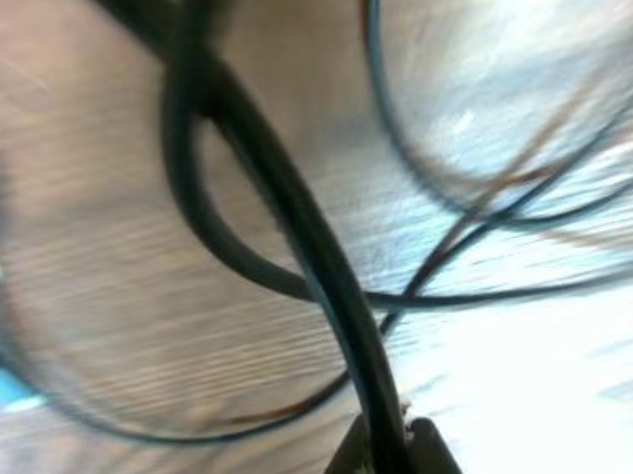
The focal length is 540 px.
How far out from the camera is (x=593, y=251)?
0.17m

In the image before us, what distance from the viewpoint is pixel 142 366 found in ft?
0.70

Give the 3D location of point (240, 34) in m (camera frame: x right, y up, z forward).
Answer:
(-0.019, 0.053, 0.148)

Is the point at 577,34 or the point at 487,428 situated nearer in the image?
the point at 577,34

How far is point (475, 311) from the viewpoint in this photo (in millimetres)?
184

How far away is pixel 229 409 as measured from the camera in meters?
0.22

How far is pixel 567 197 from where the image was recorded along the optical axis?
0.16 meters

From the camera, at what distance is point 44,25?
0.505ft

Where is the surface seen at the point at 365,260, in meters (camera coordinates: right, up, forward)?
(0.017, -0.008, 0.179)

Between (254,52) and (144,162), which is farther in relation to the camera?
(144,162)

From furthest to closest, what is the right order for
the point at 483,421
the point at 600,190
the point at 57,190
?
1. the point at 483,421
2. the point at 57,190
3. the point at 600,190

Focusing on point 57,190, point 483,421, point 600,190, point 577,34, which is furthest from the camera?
point 483,421

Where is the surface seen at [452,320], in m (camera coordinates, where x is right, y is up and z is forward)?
(0.048, -0.030, 0.187)

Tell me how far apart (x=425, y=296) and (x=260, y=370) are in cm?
7.0

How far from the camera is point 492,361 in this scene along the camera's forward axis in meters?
0.20

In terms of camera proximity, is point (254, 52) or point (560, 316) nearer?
point (254, 52)

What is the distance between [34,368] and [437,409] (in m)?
0.15

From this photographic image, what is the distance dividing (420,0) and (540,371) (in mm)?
139

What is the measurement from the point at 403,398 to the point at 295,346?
0.157 ft

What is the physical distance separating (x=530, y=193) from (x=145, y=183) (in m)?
0.12

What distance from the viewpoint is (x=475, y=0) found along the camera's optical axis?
0.14 metres

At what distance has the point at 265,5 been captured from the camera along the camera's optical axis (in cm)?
14.3

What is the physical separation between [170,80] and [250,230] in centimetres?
5.0
